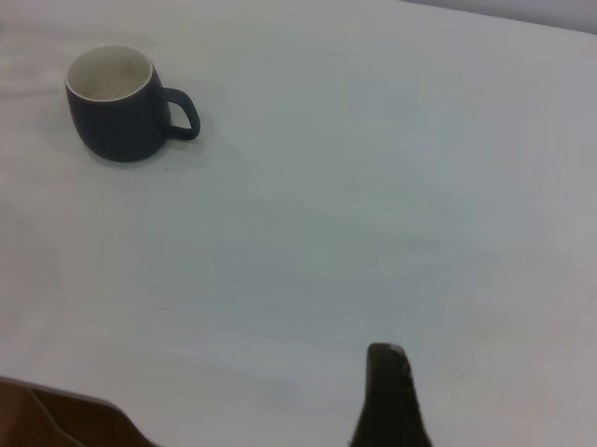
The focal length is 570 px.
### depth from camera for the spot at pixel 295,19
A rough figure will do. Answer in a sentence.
The distance between the lens and the spot at pixel 295,19 is 715 mm.

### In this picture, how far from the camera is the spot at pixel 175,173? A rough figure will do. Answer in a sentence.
From the viewpoint of this photo, the spot at pixel 175,173 is 585 mm away.

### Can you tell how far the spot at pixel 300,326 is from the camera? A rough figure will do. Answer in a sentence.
The camera is separated from the spot at pixel 300,326 by 498 mm.

